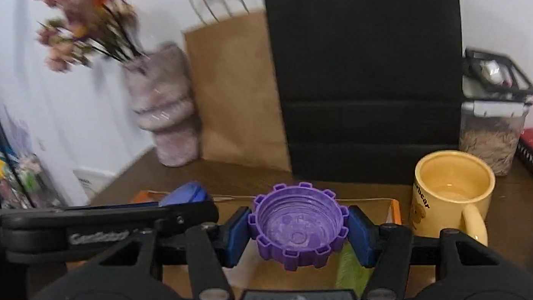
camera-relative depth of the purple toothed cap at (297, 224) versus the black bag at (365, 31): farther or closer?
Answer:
closer
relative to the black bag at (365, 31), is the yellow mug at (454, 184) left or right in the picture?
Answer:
right
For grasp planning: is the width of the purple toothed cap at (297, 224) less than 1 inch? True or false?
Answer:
false
